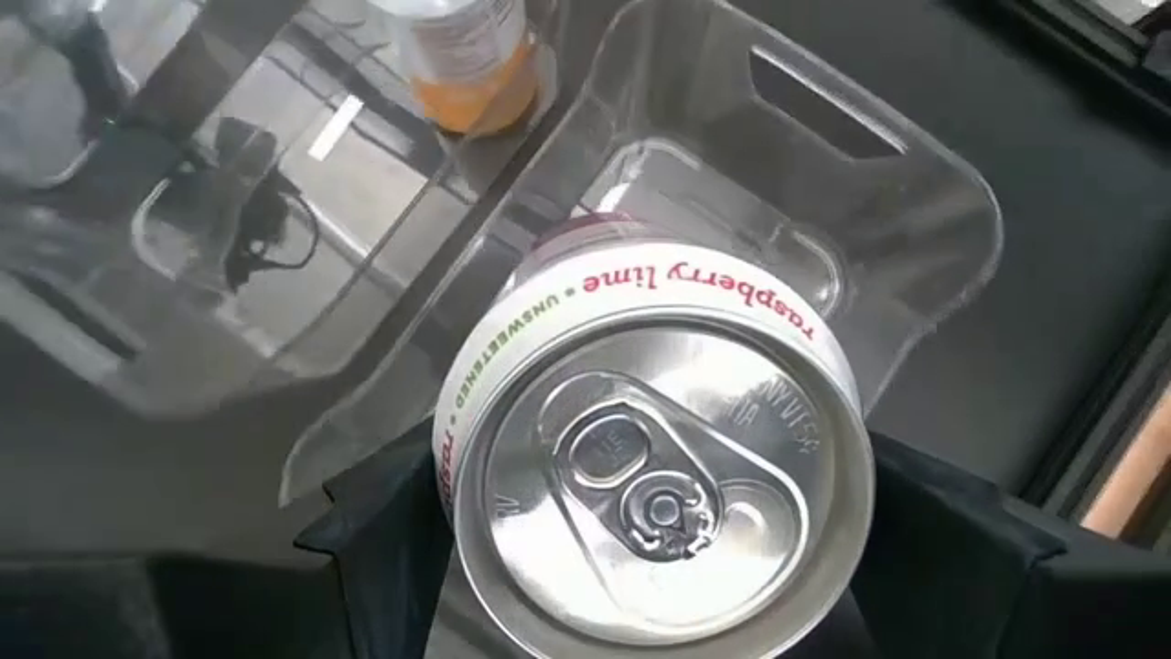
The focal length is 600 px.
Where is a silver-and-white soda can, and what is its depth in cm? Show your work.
Location: (655, 460)
Opposite edges: (434, 437), (866, 437)
Size in pixels = 866 − 434 = 432 px
Physical size ≈ 6.2 cm
Depth = focal length × physical size / size in pixels = 600 × 6.2 / 432 = 8.6 cm
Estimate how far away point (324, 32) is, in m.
0.333
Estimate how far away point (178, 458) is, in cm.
31.5
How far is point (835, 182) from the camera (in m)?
0.335
